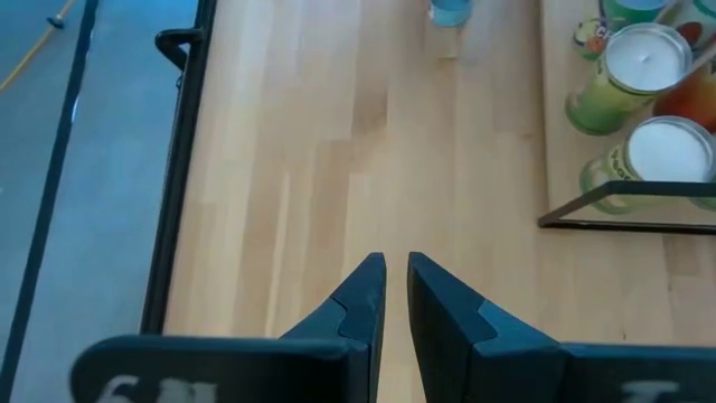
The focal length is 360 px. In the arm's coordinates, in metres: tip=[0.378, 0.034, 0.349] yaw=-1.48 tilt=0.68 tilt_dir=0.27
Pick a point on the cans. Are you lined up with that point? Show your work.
Cans: at (633, 74)
Spot straight below the gripper: (411, 310)
Error right in the image ~ 0.210 m
Error up in the image ~ 0.196 m
Image right, in the arm's axes = (cos(yaw), sin(yaw)) = (cos(-1.48), sin(-1.48)) = (0.091, -0.996)
Image up, in the arm's axes = (-sin(yaw), cos(yaw)) = (0.996, 0.091)
Move = error right * image right + error up * image up = 0.210 * (0.091, -0.996) + 0.196 * (0.996, 0.091) = (0.214, -0.191) m
New position = tip + move = (0.378, 0.034) + (0.214, -0.191) = (0.592, -0.157) m
Length of the move = sqrt(0.214**2 + (-0.191)**2) = 0.287 m
Lined up (within 0.02 m)? 0.287 >= 0.02, so no
